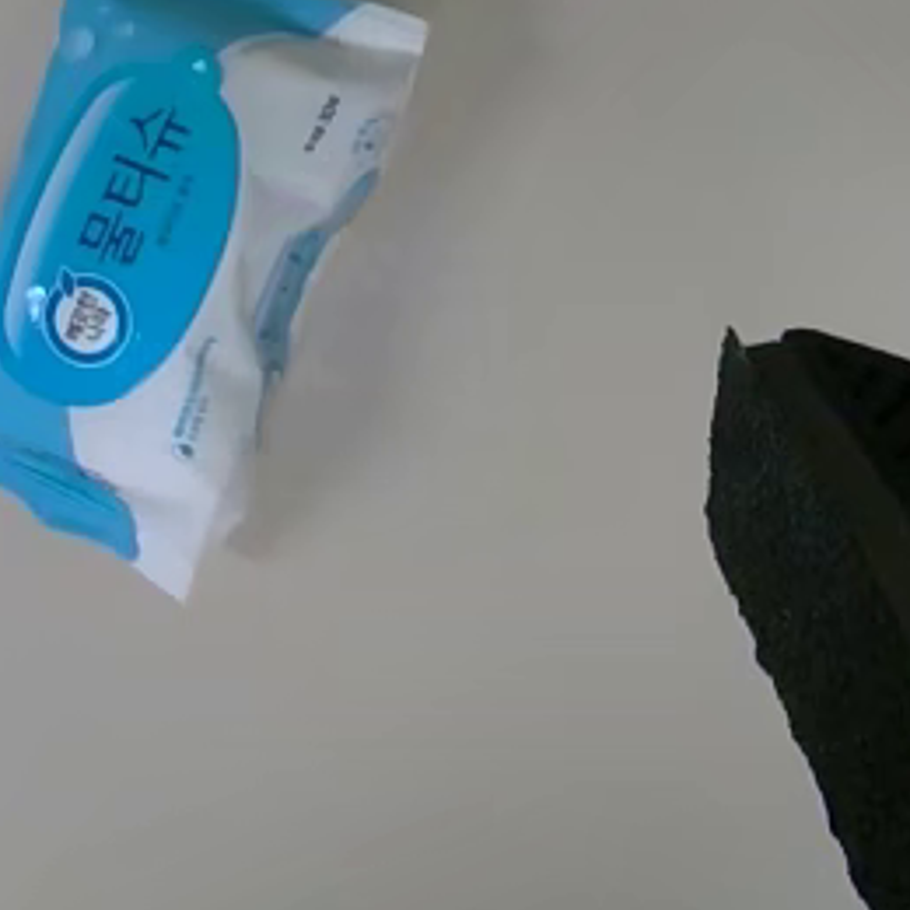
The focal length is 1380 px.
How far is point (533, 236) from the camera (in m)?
0.352
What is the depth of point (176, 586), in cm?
32.8
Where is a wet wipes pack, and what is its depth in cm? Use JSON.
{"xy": [96, 372], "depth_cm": 30.4}
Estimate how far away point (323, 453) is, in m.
0.348
